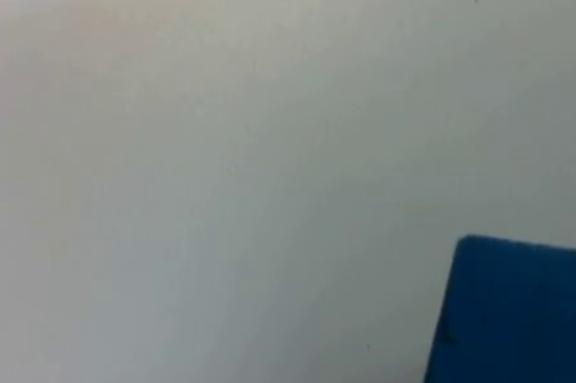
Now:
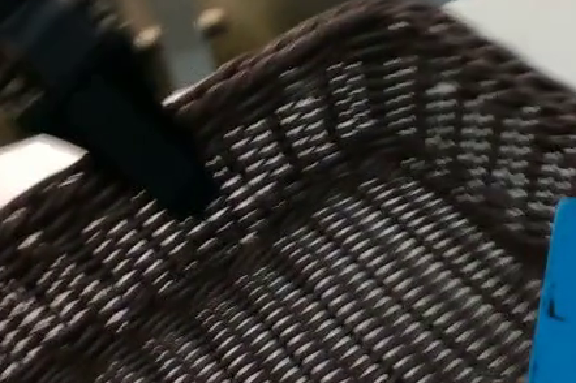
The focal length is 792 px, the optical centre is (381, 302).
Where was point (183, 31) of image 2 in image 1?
out of view
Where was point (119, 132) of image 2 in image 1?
out of view
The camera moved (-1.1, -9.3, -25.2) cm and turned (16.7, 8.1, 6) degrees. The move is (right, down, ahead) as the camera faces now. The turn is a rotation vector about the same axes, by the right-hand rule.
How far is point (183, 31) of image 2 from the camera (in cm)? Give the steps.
In image 1: out of view, so can't triangulate
Depth ≈ 109.5 cm
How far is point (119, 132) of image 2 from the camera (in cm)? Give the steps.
In image 1: out of view, so can't triangulate
Depth ≈ 29.2 cm
